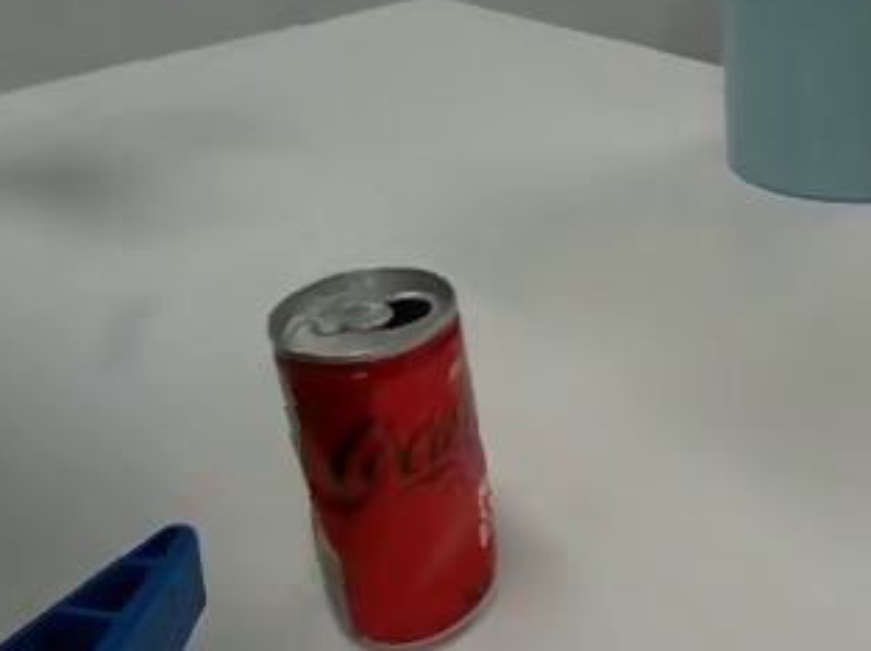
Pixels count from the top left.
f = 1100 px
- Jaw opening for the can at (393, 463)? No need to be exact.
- about 2 inches
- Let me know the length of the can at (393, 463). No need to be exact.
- about 4 inches
